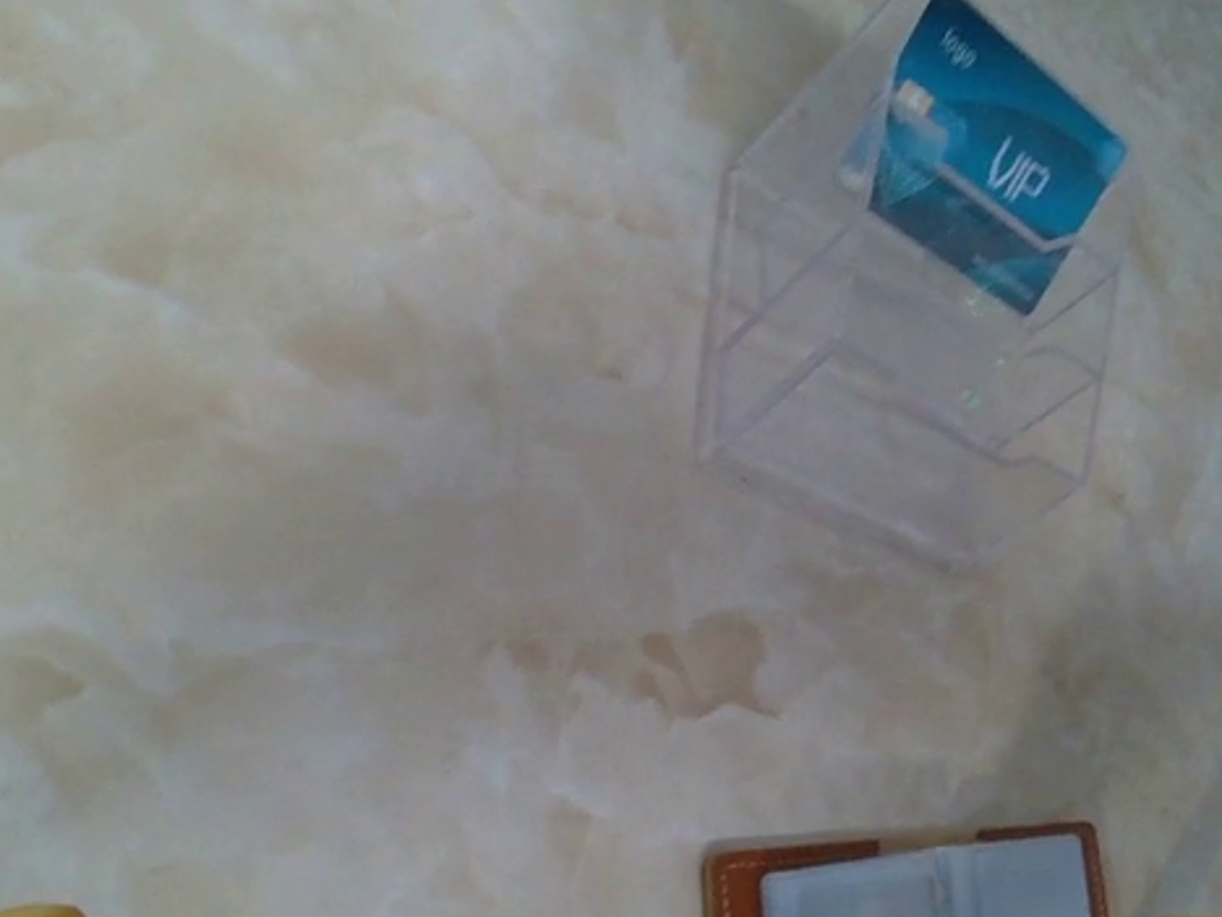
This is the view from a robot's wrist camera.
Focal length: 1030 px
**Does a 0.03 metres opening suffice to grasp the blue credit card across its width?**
no

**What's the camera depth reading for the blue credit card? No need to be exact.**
0.27 metres

